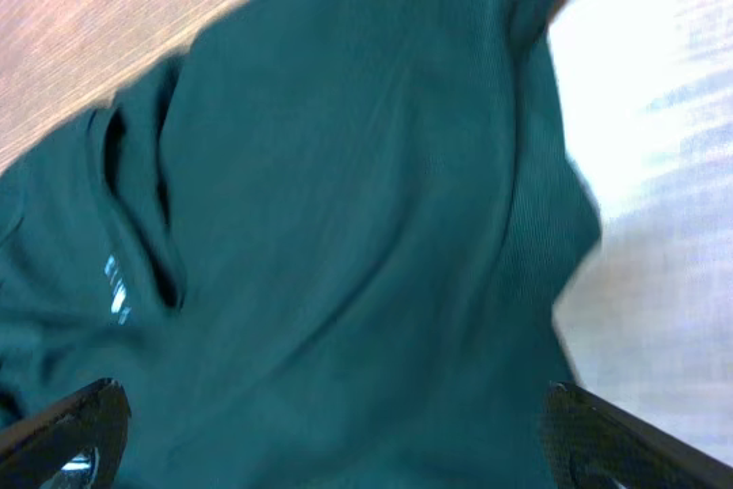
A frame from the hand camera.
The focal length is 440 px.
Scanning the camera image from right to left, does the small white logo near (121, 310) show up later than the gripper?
yes
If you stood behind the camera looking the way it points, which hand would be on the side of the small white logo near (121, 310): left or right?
left
